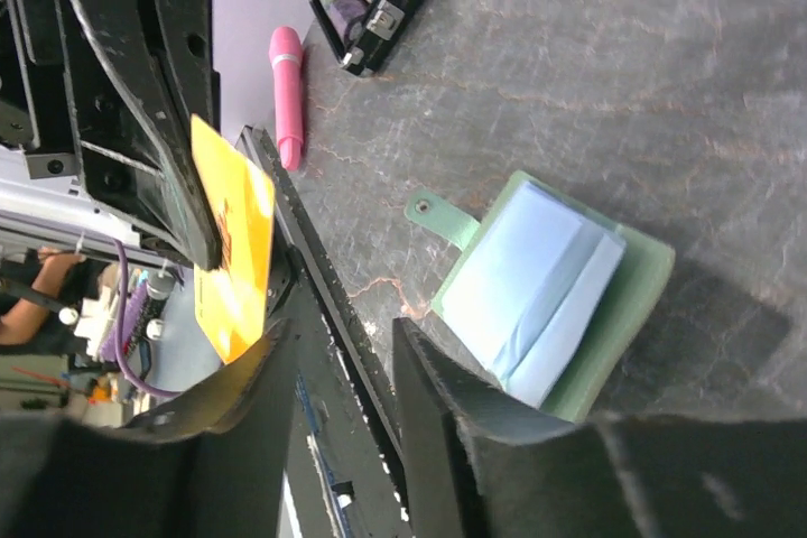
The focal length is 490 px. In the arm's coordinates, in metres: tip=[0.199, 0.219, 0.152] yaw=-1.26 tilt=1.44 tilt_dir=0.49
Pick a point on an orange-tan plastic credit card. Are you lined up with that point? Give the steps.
Orange-tan plastic credit card: pixel (237, 184)
Spot straight below the gripper: (593, 387)
Error right in the image ~ 0.005 m, after correcting for the viewing angle (in raw pixels, the point is left of the landing spot)
Error up in the image ~ 0.032 m
Image right, in the arm's axes = (cos(yaw), sin(yaw)) = (cos(-1.26), sin(-1.26)) = (0.306, -0.952)
Image up, in the arm's axes = (-sin(yaw), cos(yaw)) = (0.952, 0.306)
Move = error right * image right + error up * image up = 0.005 * (0.306, -0.952) + 0.032 * (0.952, 0.306) = (0.032, 0.005) m
Goal = tip + move = (0.199, 0.219) + (0.032, 0.005) = (0.231, 0.224) m
Length of the move = sqrt(0.032**2 + 0.005**2) = 0.032 m
Lined up (within 0.02 m)? 0.032 >= 0.02, so no
